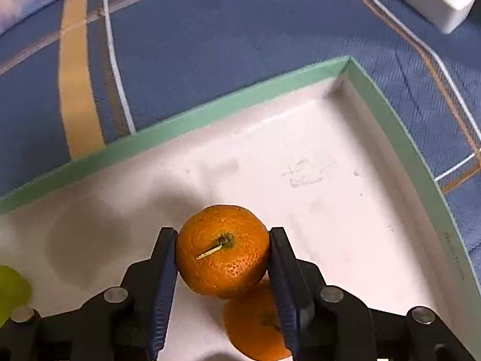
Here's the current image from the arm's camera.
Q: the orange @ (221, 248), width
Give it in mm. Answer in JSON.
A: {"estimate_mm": 31}
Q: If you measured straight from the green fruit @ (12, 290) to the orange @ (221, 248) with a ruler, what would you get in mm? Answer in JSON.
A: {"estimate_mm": 136}
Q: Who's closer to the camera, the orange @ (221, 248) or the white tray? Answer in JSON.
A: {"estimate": "orange"}
